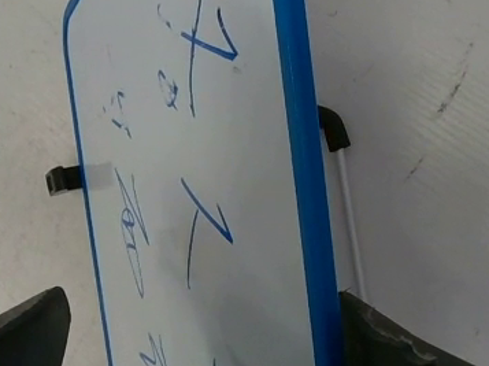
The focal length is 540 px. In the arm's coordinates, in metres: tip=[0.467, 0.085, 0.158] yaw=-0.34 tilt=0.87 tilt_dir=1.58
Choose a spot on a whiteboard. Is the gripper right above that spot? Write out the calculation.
Whiteboard: at (188, 63)
Where the gripper would land: (217, 293)
Error right in the image ≈ -0.008 m
Error up in the image ≈ 0.068 m
Image right, in the arm's axes = (cos(yaw), sin(yaw)) = (cos(-0.34), sin(-0.34)) = (0.943, -0.333)
Image up, in the arm's axes = (-sin(yaw), cos(yaw)) = (0.333, 0.943)
Move = error right · image right + error up · image up = -0.008 · (0.943, -0.333) + 0.068 · (0.333, 0.943) = (0.015, 0.067) m
Target = tip + move = (0.467, 0.085) + (0.015, 0.067) = (0.482, 0.152) m
Length of the move = √(0.015² + 0.067²) = 0.069 m
Lined up (within 0.02 m)? 0.069 ≥ 0.02, so no
